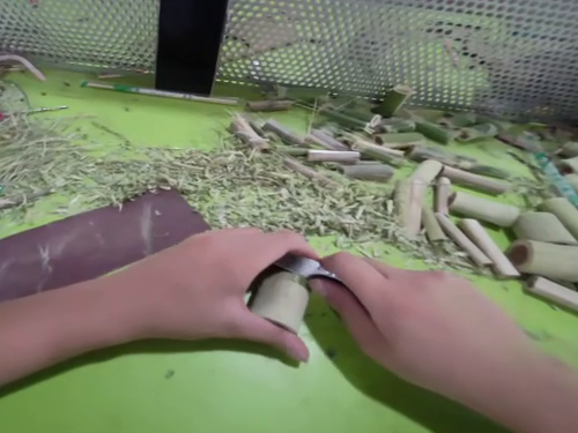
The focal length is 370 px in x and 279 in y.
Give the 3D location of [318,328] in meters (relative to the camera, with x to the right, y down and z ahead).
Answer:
(0.017, 0.106, 0.293)

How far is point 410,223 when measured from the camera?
378 mm

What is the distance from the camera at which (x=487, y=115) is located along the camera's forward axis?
0.561 m

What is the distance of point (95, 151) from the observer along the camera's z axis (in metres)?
0.346

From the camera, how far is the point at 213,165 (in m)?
0.364

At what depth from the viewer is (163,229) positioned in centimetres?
30.6

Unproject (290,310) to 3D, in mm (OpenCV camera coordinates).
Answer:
(-2, 81, 260)

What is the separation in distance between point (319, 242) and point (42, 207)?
246 mm

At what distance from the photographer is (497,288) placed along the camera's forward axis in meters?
0.363

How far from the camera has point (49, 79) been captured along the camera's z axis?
1.318 ft

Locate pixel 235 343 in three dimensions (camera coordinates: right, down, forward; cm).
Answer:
(-3.7, 10.5, 24.5)

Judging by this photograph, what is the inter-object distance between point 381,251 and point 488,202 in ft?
0.455

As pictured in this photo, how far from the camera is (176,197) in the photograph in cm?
33.2

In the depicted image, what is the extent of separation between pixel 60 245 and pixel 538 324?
0.387 m

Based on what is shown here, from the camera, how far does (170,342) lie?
0.227m
